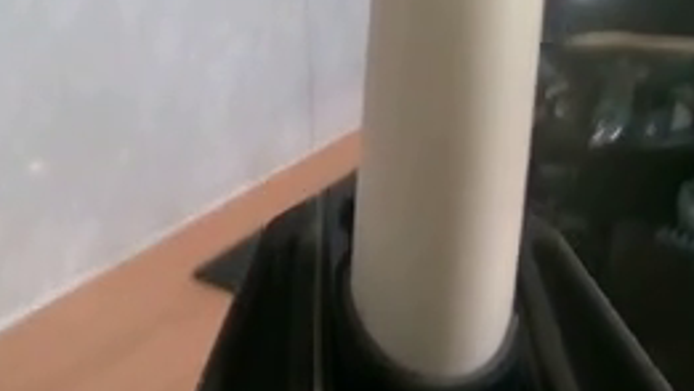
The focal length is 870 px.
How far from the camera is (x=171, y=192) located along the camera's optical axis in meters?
0.757

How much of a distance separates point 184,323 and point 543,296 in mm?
558

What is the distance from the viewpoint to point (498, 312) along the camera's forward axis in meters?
0.092

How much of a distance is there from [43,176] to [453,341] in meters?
0.613

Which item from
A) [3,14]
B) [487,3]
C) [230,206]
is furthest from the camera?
[230,206]

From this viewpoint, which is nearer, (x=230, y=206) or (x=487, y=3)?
(x=487, y=3)

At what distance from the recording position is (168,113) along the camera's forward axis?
73.2 cm

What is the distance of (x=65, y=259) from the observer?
690mm

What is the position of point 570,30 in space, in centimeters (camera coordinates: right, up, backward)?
(26.4, 19.3, -103.9)

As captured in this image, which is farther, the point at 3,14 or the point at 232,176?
the point at 232,176

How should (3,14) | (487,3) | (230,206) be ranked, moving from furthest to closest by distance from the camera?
(230,206), (3,14), (487,3)

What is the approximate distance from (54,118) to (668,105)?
56.7cm

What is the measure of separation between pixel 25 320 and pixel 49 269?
0.146 ft

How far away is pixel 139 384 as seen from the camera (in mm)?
579

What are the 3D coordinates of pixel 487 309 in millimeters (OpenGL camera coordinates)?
(15, -12, -91)

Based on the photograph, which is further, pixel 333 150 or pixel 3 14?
pixel 333 150

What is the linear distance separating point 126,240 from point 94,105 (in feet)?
0.409

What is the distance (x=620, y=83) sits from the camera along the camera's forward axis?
83.5 cm

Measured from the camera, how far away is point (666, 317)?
60.8 cm

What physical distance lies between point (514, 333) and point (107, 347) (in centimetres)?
56.4

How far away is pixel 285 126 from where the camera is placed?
0.844 meters

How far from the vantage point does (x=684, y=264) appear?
0.664 meters

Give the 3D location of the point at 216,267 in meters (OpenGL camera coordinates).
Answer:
(-0.104, -0.058, -0.696)
